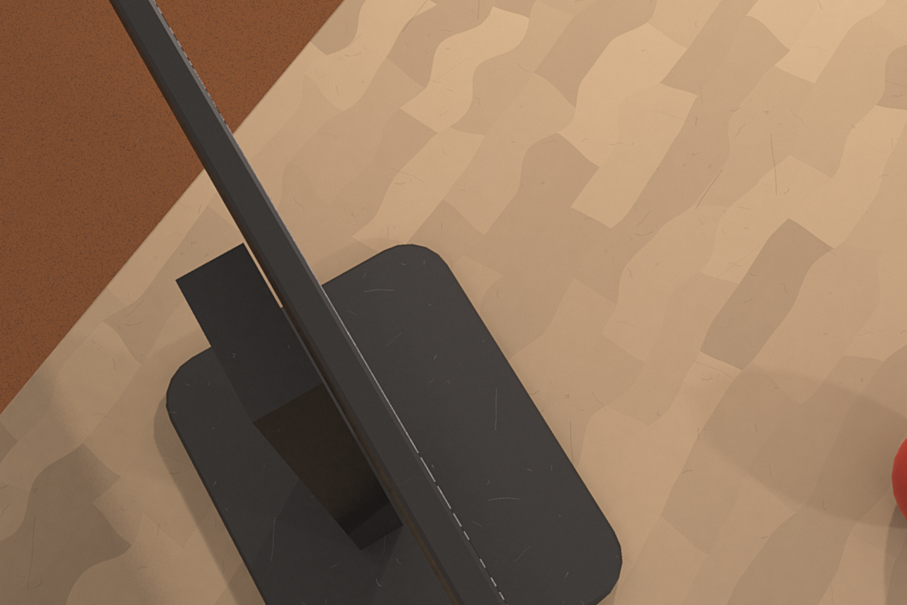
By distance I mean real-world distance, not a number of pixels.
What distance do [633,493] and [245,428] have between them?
0.20 meters

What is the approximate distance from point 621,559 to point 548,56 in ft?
0.96

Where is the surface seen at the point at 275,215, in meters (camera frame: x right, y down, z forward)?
(-0.039, -0.019, 0.283)

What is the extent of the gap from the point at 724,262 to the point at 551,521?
0.17 m

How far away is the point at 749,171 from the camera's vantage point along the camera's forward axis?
720 millimetres

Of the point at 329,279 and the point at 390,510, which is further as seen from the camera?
the point at 329,279

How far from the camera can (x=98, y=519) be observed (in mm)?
676

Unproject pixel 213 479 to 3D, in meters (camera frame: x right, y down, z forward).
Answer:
(-0.125, 0.092, 0.670)

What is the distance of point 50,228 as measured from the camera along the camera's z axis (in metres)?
1.68

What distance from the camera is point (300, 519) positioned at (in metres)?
0.66

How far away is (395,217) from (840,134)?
0.834 ft

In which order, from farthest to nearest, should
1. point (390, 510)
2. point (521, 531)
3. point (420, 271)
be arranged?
1. point (420, 271)
2. point (521, 531)
3. point (390, 510)

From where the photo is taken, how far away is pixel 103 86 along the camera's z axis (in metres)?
1.74

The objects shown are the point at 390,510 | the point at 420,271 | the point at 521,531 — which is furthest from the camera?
the point at 420,271

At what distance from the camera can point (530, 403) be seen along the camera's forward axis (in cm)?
67.3

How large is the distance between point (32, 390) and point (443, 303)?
8.99 inches

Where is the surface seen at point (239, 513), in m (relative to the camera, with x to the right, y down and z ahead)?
(-0.110, 0.109, 0.663)

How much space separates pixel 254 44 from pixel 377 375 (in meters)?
1.16

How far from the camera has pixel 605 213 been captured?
0.72 metres

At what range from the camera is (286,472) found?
66.9 centimetres

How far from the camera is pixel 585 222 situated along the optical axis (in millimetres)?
716

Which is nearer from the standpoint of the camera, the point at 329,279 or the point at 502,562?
the point at 502,562
